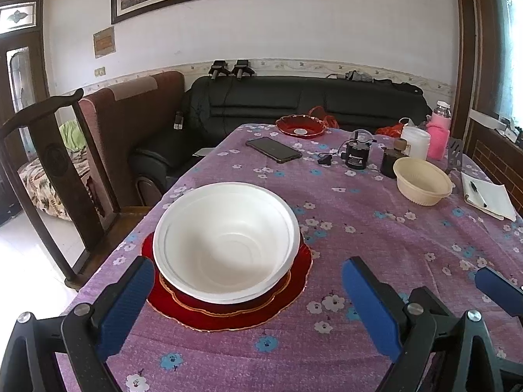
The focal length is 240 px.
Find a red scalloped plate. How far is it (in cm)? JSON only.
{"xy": [289, 125], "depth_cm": 77.6}
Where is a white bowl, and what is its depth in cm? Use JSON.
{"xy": [227, 241], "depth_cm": 29.5}
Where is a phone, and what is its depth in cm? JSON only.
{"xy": [268, 146], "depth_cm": 64.3}
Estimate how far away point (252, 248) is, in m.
0.287
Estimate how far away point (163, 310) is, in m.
0.199
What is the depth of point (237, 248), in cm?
28.8
